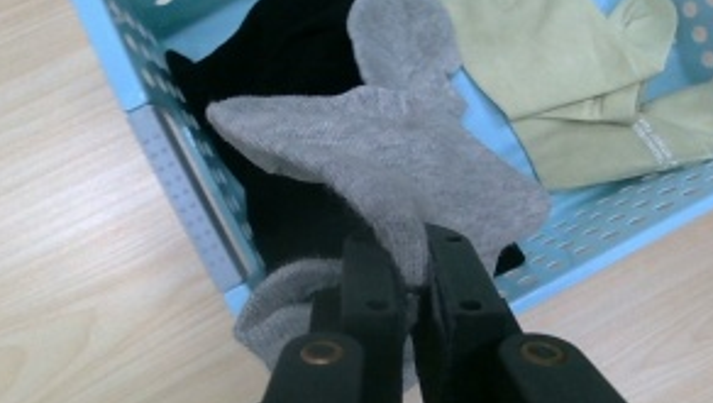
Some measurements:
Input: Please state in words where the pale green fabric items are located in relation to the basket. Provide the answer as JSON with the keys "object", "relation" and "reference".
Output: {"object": "pale green fabric items", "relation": "in", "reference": "blue basket"}
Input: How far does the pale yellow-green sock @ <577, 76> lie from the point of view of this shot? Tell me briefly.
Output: Approximately 11.7 inches.
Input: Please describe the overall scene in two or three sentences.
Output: A black two-jawed gripper holds a grey knitted item above a light blue plastic basket. The basket contains black and pale green fabric items, and it rests on a light surface with a wood-grain pattern.
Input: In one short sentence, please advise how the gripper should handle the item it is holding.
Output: Hold the soft fabric firmly and lift it slowly so that it does not snag on the basket.
